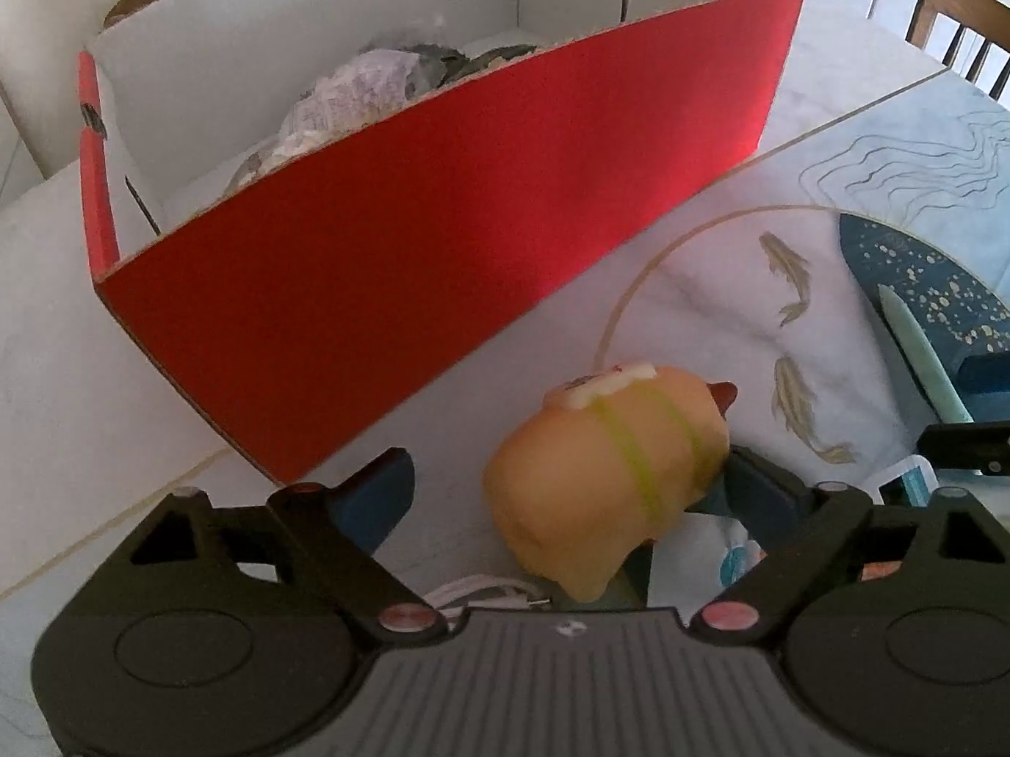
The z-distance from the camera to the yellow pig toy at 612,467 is 12.8 centimetres.
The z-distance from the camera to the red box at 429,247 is 14.3 centimetres.
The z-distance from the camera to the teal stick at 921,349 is 20.0 centimetres.
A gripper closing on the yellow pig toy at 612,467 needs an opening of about 4.9 centimetres.
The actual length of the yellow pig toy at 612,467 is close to 6.9 centimetres.
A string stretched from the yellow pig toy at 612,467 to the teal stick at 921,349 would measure 15.9 centimetres.
